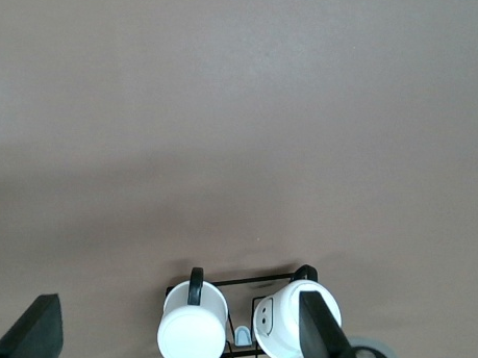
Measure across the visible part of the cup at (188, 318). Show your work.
Physical size ≈ 7.9 cm
Opposite edges: (164, 313), (224, 326)
Size in pixels = √((224 − 164)² + (326 − 313)²) = 61 px
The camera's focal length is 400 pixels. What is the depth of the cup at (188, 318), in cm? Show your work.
Depth = focal length × physical size ÷ size in pixels = 400 × 7.9 ÷ 61 = 51.8 cm
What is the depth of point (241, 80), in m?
0.61
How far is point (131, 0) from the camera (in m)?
0.60
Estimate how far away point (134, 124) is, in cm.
62.5
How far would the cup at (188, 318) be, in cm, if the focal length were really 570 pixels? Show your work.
Depth = focal length × physical size ÷ size in pixels = 570 × 7.9 ÷ 61 = 73.8 cm
